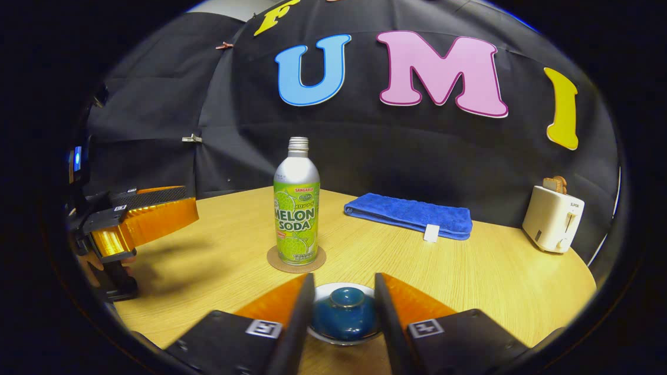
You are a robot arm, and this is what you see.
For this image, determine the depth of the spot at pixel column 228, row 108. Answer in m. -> Maybe 0.871 m.
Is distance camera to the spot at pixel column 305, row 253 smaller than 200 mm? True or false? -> False.
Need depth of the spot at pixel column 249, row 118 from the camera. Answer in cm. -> 86.7 cm, roughly.
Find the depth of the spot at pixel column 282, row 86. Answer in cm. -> I'd say 68.7 cm.
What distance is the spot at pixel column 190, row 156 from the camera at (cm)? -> Looks like 80.1 cm.
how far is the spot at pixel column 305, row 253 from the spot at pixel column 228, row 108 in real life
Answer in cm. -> They're about 103.4 cm apart.
